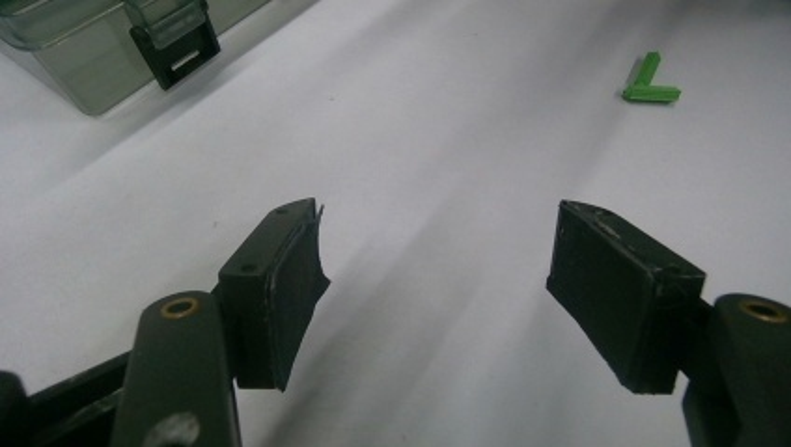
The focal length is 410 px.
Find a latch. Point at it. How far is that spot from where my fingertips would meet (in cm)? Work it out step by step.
Where the fingertips would meet: at (430, 250), depth ≈ 11.4 cm
Latch: at (172, 32), depth ≈ 13.5 cm
Ahead = object depth - fingertip depth = 13.5 - 11.4 = 2.1 cm
Right of the fingertips ≈ -8.4 cm
Down from the fingertips ≈ -7.2 cm
Total distance = √(ahead² + right² + down²) = √(2.1² + (-8.4)² + (-7.2)²) = 11.3 cm
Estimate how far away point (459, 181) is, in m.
0.151
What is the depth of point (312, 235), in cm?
9.4
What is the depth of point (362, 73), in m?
0.169
